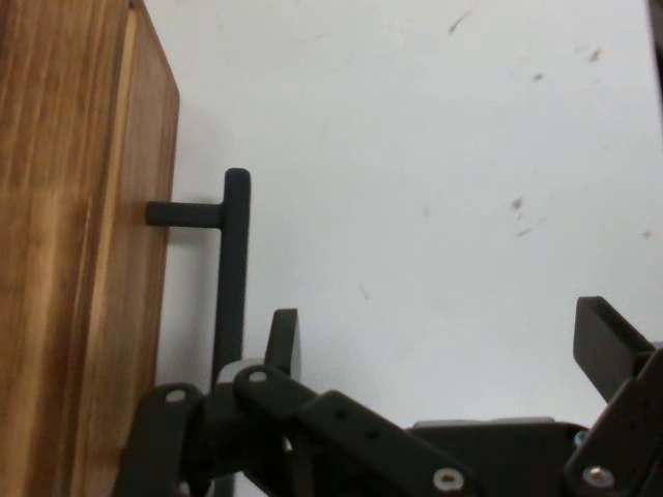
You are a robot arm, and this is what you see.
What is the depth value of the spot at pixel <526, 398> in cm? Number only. 38.2
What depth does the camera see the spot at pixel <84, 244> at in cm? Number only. 26.5
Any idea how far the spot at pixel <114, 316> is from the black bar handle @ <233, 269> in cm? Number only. 6.6
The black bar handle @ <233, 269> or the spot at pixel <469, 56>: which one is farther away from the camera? spot at pixel <469, 56>
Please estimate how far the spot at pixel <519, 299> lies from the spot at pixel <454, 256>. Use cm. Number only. 4.9
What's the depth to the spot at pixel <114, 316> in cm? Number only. 28.9
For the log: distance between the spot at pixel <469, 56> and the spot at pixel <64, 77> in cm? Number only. 28.1
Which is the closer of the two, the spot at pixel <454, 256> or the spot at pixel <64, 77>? spot at pixel <64, 77>
